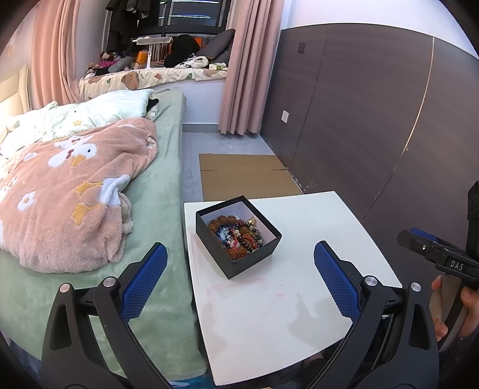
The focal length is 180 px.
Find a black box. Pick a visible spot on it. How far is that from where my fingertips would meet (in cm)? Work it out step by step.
Where the fingertips would meet: pixel (239, 240), depth: about 13.1 cm
Black box: pixel (238, 207), depth: about 37.7 cm
Ahead = object depth - fingertip depth = 37.7 - 13.1 = 24.6 cm
Right of the fingertips: about -0.2 cm
Down from the fingertips: about -0.4 cm
Total distance = sqrt(ahead^2 + right^2 + down^2) = sqrt(24.6^2 + (-0.2)^2 + (-0.4)^2) = 24.6 cm
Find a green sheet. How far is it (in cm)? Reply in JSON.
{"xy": [165, 327], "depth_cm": 20.0}
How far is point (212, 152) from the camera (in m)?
1.517
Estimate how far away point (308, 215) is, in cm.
43.7
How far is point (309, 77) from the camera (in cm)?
105.7
